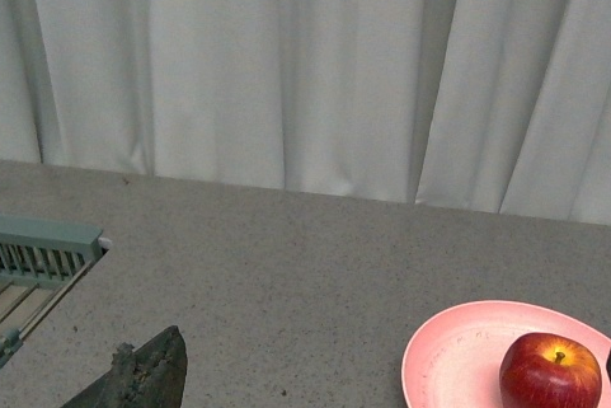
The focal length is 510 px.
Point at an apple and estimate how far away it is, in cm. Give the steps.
Location: (551, 384)
Endpoints: (499, 385), (601, 385)
Size in the image = 601 - 499 = 102 px
Real size ≈ 7.5 cm
Depth = focal length * real size / size in the image = 510 * 7.5 / 102 = 37.5 cm
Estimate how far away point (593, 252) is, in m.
0.683
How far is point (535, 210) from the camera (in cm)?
74.5
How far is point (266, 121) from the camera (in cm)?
72.4
